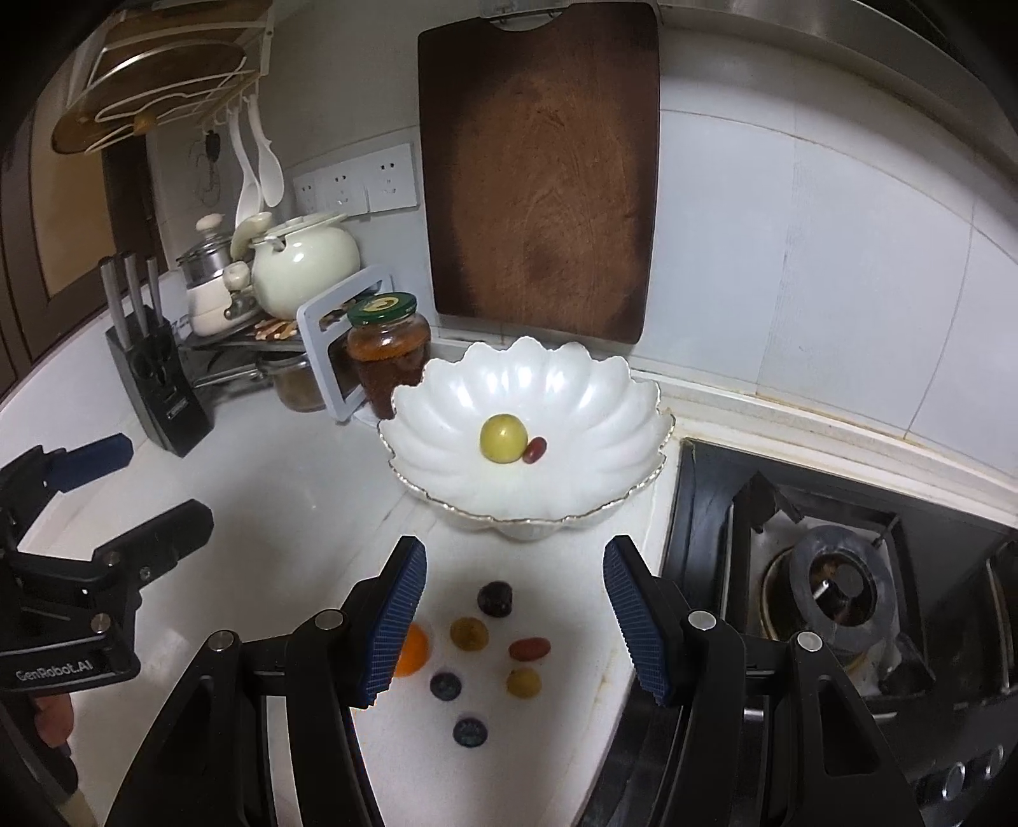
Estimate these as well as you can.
> How far into the scene is the green round fruit at (503, 434), counting from the camera (centimetres)? A rough figure will do. Format: JSON
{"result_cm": 38}
> narrower than 10 cm, the green round fruit at (503, 434)? Format: JSON
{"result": true}
> Now determine: the wooden cutting board or the white scalloped bowl, which is farther from the camera? Format: JSON
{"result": "white scalloped bowl"}
